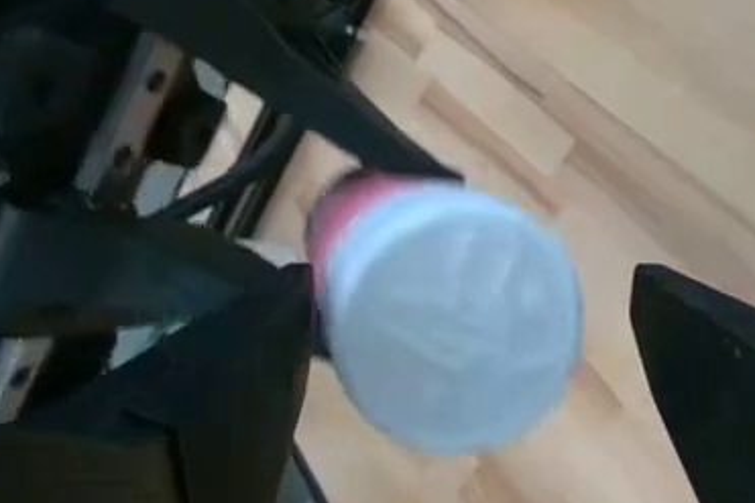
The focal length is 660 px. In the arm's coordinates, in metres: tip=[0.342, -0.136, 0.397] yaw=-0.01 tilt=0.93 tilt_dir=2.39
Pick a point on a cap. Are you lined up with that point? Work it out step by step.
Cap: at (448, 312)
Going straight down, the gripper lands at: (480, 287)
Offset right in the picture ≈ 0.006 m, ignoring height (the point only appears left of the landing spot because of the viewpoint)
Offset up in the picture ≈ -0.004 m
Picture right, in the arm's axes = (cos(yaw), sin(yaw)) = (cos(-0.01), sin(-0.01)) = (1.000, -0.010)
Picture up, in the arm's axes = (-sin(yaw), cos(yaw)) = (0.010, 1.000)
Move = offset right * picture right + offset up * picture up = 0.006 * (1.000, -0.010) + (-0.004) * (0.010, 1.000) = (0.006, -0.004) m
Target = tip + move = (0.342, -0.136) + (0.006, -0.004) = (0.348, -0.140) m
Distance to move = sqrt(0.006^2 + (-0.004)^2) = 0.007 m
Lined up (within 0.02 m)? 0.007 < 0.02, so yes
